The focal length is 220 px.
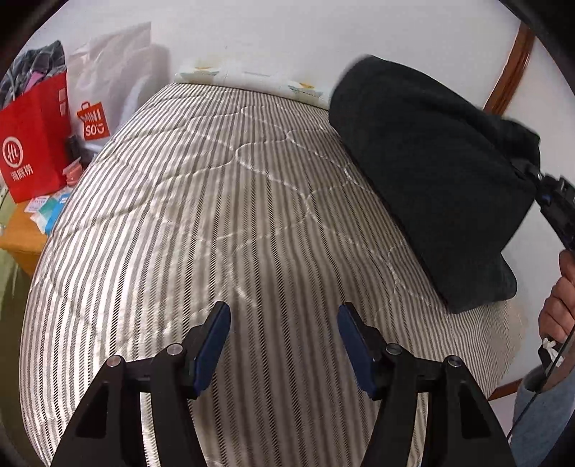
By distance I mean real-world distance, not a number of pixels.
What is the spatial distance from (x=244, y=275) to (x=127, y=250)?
3.52 inches

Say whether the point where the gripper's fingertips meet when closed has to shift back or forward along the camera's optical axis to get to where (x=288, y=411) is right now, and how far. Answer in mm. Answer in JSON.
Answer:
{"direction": "back", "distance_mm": 24}

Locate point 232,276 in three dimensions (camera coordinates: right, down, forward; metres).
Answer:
(-0.035, 0.018, 0.148)

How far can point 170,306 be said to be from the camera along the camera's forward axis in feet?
0.399

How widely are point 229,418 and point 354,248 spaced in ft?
0.575

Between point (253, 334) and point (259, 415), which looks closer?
point (259, 415)

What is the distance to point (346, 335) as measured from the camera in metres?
0.098

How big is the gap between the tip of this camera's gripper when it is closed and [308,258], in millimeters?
58

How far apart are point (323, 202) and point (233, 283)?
13.4cm

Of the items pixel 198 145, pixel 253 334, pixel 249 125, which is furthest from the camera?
pixel 249 125

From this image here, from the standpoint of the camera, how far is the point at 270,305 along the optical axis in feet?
0.476

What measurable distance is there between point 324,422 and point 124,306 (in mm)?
146

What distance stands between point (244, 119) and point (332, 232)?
0.235 m

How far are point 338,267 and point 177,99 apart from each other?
0.383 meters

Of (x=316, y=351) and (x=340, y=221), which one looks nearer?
(x=316, y=351)

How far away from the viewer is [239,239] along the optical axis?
0.169 m

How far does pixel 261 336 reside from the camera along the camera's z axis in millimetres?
131

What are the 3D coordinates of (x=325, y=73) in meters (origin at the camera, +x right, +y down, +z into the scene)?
(0.105, -0.436, 0.415)

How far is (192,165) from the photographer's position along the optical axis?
20.2cm

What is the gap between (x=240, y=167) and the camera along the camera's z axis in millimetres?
222

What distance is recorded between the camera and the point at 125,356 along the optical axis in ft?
0.305

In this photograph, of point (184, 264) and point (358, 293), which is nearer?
point (184, 264)

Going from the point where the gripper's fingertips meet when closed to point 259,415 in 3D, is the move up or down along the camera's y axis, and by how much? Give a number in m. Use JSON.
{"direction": "down", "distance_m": 0.061}

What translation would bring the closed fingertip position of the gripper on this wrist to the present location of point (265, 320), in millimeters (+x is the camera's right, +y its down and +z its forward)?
(-12, 11, 7)

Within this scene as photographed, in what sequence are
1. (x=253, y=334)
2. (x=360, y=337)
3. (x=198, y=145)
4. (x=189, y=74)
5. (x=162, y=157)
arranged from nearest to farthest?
(x=360, y=337) → (x=253, y=334) → (x=162, y=157) → (x=198, y=145) → (x=189, y=74)

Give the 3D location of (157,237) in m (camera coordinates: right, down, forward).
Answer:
(-0.093, -0.009, 0.146)

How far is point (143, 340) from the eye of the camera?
0.339ft
